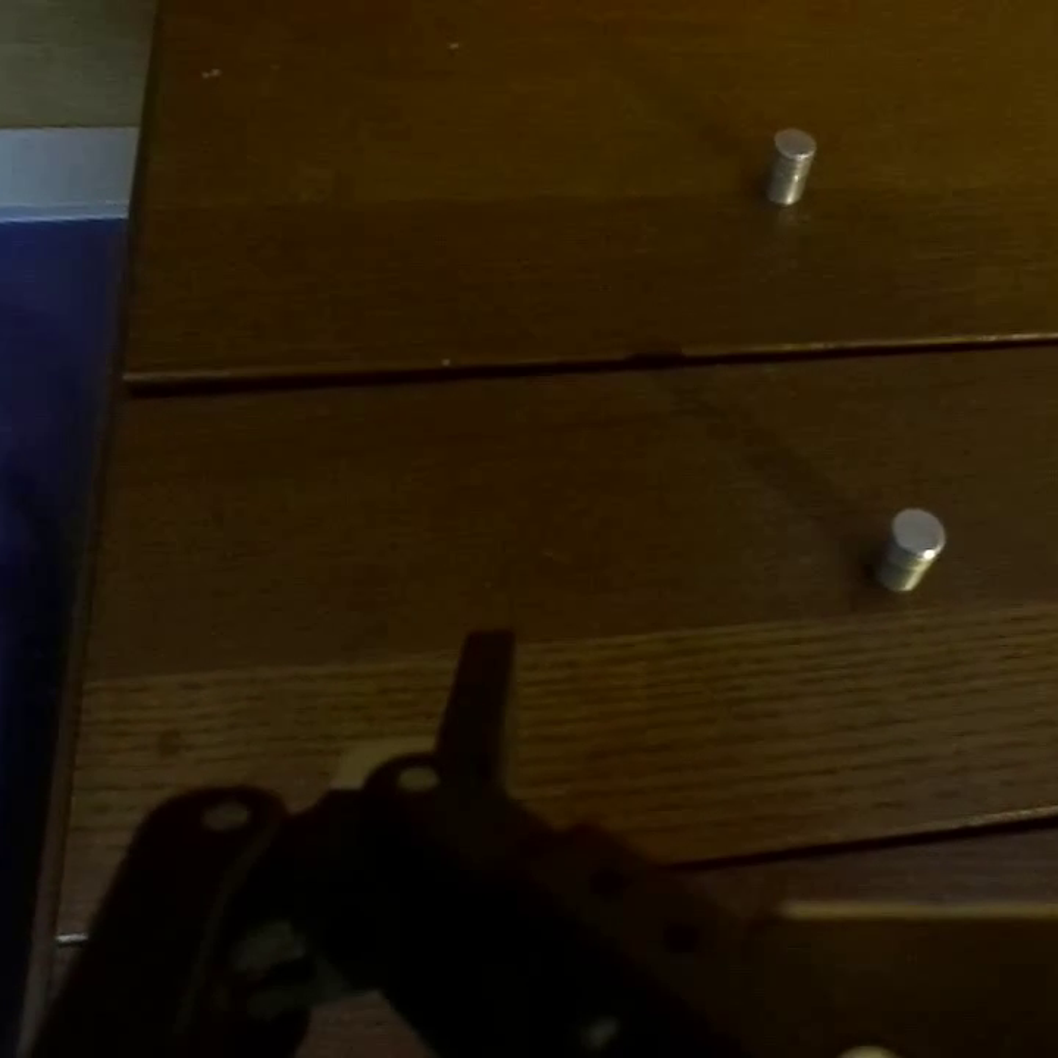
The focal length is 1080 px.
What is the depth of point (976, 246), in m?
0.294
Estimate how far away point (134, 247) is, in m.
0.274
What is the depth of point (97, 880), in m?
0.193
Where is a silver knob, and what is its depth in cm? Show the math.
Location: (910, 551)
Edges: (898, 592), (925, 510)
Span in the image = √((925 − 898)² + (592 − 510)²) = 86 px
Real span ≈ 1.9 cm
Depth = focal length × real span ÷ span in the image = 1080 × 1.9 ÷ 86 = 23.9 cm
